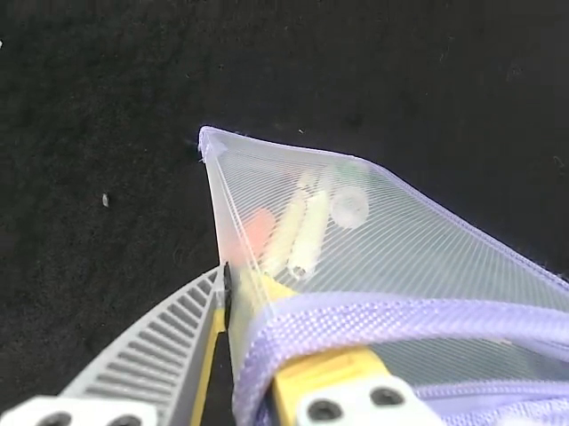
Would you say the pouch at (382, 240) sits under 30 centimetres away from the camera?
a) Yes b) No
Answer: a)
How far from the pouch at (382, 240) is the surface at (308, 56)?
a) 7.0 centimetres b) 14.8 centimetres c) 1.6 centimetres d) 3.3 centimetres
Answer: b)
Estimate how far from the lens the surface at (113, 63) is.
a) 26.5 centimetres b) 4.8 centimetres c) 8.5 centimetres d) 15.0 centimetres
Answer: a)
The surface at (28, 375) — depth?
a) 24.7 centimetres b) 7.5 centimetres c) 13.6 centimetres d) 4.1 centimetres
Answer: a)
